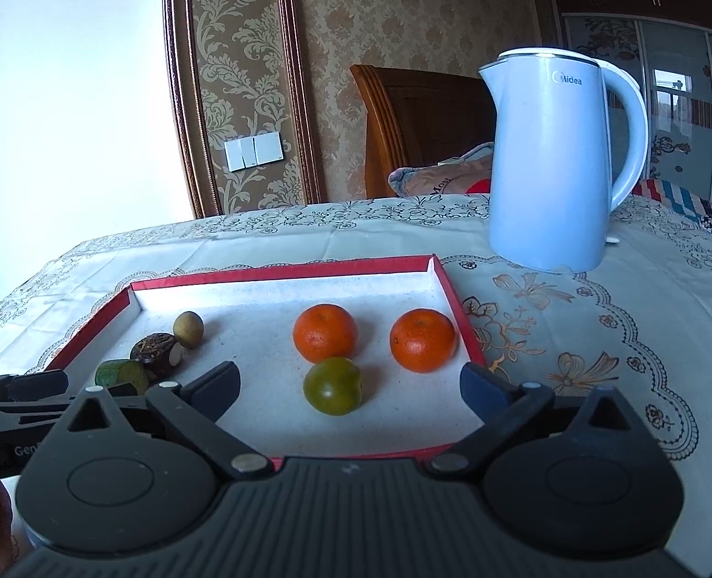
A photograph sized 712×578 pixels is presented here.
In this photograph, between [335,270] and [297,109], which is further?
[297,109]

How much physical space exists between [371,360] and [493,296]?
130mm

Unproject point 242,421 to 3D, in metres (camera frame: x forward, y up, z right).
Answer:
(0.191, -0.082, -0.069)

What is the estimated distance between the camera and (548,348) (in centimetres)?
21.7

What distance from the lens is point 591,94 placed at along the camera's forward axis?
23.2 centimetres

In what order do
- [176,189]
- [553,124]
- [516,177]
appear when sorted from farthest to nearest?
[176,189] > [516,177] > [553,124]

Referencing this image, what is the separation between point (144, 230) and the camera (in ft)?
2.10

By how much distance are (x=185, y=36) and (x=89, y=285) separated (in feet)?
2.34

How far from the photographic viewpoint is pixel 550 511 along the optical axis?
0.04 metres

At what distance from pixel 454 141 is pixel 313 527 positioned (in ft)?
4.96

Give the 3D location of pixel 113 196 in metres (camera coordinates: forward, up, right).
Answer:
(0.751, 0.254, -0.672)

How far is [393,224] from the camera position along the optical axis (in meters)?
0.47

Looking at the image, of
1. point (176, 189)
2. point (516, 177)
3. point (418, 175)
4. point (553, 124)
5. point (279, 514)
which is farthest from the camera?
point (418, 175)

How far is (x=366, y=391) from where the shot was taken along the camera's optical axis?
0.21m

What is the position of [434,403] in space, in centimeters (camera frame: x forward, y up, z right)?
(19.2, -6.8, 4.6)

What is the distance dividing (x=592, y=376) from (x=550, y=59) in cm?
28.1

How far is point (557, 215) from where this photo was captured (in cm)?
29.5

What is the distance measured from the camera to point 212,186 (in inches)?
33.93

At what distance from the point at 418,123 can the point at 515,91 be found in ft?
3.31

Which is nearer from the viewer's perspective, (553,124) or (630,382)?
(630,382)

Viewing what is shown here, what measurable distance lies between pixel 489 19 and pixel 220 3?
158.8 centimetres

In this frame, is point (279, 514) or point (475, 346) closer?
point (279, 514)

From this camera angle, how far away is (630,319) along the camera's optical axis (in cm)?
22.4
